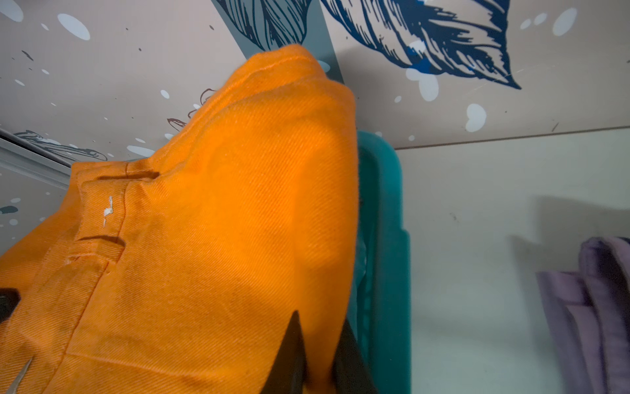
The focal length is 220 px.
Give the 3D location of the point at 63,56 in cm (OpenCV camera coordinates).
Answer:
(-27.2, -13.9, 23.8)

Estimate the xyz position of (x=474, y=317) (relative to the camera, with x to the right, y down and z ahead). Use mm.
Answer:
(122, 86, 167)

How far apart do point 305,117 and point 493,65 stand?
0.630 ft

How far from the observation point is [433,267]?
0.191 metres

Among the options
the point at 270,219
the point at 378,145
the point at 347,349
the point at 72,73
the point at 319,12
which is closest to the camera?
the point at 347,349

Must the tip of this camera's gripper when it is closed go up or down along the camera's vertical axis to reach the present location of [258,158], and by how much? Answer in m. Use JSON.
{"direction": "up", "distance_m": 0.067}

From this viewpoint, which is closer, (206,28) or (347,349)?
(347,349)

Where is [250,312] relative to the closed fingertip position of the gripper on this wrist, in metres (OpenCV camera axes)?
(-0.033, 0.005, 0.017)

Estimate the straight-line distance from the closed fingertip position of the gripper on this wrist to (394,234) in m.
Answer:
0.058

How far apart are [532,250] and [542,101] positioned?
0.415 feet

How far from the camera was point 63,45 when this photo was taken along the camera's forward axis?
0.227 m

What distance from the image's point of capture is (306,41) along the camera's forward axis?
0.631 feet

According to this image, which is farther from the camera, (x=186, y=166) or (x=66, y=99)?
(x=66, y=99)

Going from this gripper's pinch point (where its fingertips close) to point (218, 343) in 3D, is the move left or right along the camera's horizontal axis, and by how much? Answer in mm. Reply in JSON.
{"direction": "left", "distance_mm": 50}

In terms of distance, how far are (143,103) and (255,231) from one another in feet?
0.932

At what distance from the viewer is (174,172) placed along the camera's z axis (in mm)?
167

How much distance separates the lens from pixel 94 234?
0.604 ft

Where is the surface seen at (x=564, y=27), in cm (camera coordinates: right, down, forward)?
(17.8, -11.1, 15.6)

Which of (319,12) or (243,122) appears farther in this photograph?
(319,12)

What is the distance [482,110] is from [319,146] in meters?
0.216

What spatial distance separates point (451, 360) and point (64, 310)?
0.937ft

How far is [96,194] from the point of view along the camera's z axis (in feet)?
0.639

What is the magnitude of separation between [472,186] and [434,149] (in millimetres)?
52

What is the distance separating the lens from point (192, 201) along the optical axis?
15.1cm

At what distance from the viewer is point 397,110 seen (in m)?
0.234

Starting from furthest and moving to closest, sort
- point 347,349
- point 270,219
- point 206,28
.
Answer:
point 206,28
point 270,219
point 347,349

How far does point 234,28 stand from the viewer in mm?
192
